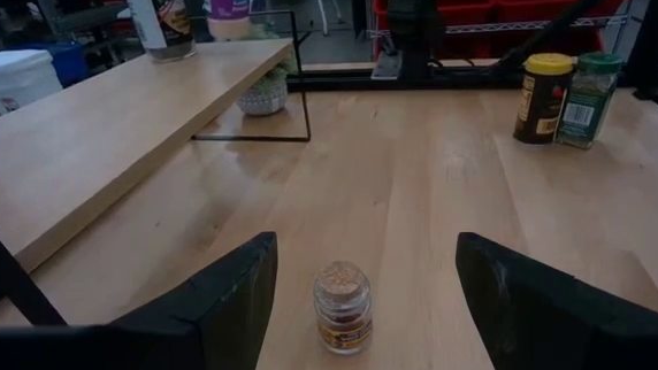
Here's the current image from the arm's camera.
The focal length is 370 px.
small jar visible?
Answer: yes
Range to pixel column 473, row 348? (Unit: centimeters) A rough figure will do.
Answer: 26 cm
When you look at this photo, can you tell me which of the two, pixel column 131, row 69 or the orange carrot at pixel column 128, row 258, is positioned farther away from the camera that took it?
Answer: not in this picture
